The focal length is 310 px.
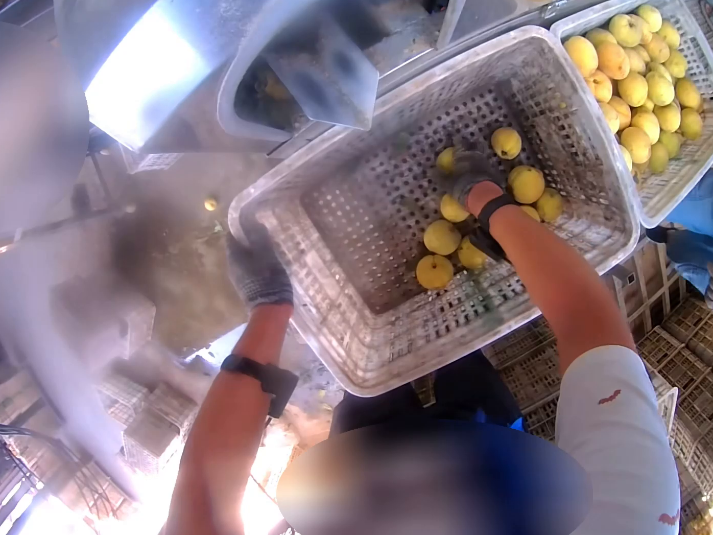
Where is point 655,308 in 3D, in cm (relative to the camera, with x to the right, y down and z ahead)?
(188.7, 27.4, 128.2)

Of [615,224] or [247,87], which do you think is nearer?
[247,87]

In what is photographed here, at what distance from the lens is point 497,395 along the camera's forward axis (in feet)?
1.939

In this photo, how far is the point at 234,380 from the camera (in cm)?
31.4

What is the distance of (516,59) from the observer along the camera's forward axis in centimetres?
37.5

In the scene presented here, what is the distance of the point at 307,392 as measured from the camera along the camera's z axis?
70.08 inches

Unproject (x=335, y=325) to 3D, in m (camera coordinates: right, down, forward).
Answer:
(-0.035, 0.100, 0.532)

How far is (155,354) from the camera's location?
1887 mm

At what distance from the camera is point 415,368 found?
454 millimetres

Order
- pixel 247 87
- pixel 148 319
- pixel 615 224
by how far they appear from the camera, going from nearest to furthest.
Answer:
pixel 247 87
pixel 615 224
pixel 148 319

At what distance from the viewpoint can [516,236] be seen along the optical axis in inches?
15.34

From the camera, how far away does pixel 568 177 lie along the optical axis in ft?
1.589

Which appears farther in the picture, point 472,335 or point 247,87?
point 472,335

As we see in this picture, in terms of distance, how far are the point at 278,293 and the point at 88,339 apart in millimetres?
2536

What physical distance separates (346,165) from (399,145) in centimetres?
12.0

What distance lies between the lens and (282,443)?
1852 mm

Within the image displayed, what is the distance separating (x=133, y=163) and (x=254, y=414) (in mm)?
1586

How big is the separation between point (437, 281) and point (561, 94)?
42.2cm

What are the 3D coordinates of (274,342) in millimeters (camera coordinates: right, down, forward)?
(-103, 93, 375)

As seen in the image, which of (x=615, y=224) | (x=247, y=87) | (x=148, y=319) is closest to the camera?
(x=247, y=87)

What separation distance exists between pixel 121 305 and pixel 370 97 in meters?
2.286

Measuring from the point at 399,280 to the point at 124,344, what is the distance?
2.207 meters
